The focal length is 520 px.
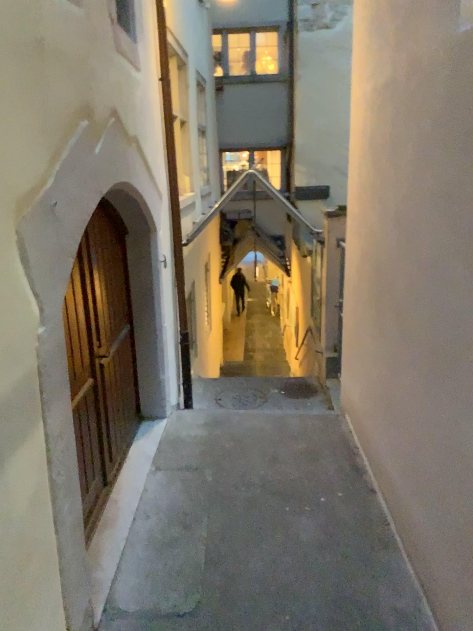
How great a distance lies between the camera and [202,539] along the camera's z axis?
3.22 metres

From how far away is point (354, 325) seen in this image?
14.7 feet

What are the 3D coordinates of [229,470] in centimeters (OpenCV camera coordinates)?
(-5, 125, 400)

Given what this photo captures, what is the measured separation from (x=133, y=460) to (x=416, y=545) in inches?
90.4

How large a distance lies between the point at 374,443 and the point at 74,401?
83.7 inches

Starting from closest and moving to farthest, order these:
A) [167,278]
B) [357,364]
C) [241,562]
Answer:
[241,562] < [357,364] < [167,278]

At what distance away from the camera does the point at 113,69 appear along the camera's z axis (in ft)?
10.4

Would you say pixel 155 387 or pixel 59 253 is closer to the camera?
pixel 59 253

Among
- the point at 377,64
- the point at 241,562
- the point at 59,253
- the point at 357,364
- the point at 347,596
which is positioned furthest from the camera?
the point at 357,364

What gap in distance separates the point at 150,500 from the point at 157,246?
217 centimetres

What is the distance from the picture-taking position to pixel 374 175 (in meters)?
3.62

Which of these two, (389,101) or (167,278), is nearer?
(389,101)

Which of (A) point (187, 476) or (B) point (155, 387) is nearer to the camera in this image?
(A) point (187, 476)

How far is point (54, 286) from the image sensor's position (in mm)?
2033

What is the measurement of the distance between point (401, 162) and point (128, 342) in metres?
2.81

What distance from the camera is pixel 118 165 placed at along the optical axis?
3.23m

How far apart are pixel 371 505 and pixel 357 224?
2.17m

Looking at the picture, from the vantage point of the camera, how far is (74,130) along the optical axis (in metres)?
2.31

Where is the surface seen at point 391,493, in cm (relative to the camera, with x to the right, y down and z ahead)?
(99, 117, 330)

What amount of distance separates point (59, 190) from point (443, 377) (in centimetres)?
187

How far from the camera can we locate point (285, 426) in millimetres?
4754

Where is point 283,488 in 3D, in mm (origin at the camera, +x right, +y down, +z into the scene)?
(346, 1298, 3744)

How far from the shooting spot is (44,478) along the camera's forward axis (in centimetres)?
192
